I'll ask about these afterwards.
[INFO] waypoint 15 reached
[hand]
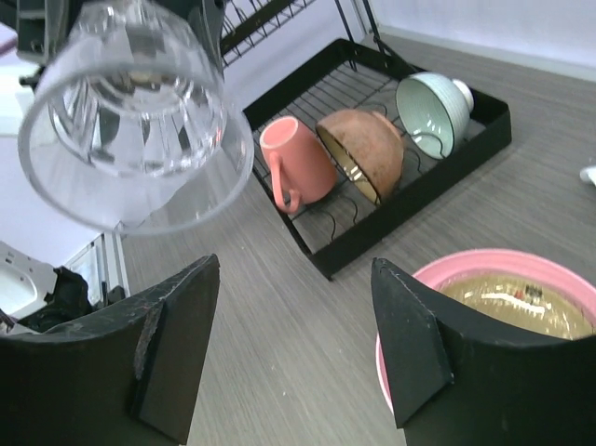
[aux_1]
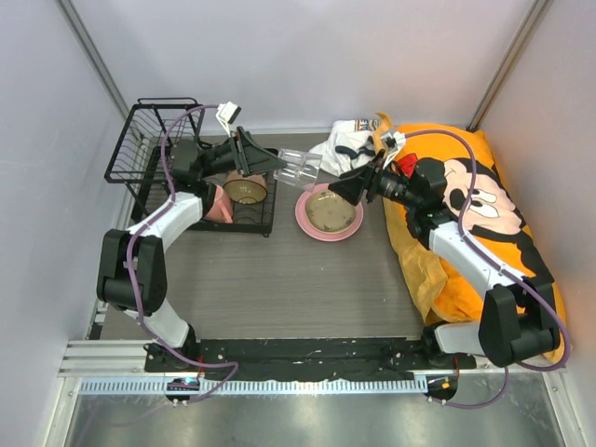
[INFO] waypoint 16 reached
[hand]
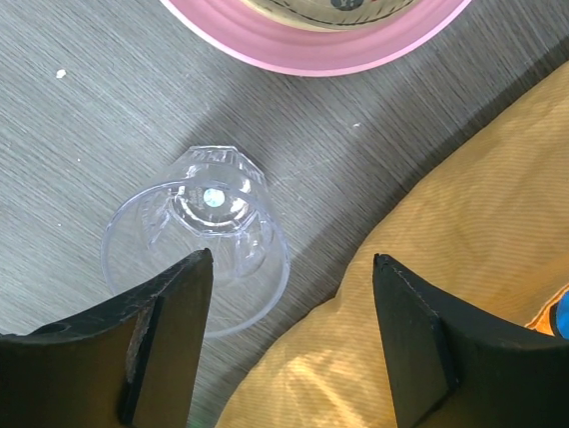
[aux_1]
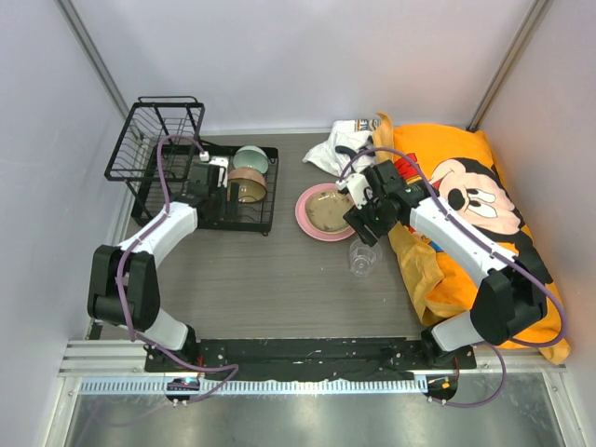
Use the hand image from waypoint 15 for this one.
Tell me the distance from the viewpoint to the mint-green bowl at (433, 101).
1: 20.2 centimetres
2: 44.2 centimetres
2: 44.2 centimetres

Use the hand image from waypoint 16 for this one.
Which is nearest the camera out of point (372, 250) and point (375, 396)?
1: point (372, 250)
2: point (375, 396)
2: point (375, 396)

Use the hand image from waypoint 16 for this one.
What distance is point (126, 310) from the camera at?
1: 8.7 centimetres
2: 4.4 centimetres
1: 8.7 centimetres

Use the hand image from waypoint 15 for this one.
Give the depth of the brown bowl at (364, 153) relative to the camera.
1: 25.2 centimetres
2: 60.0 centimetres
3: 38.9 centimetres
3: 38.9 centimetres

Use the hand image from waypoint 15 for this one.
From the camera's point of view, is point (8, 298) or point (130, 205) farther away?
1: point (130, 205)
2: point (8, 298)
2: point (8, 298)

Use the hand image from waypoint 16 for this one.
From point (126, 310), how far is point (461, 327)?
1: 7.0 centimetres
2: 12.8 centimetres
1: 7.0 centimetres

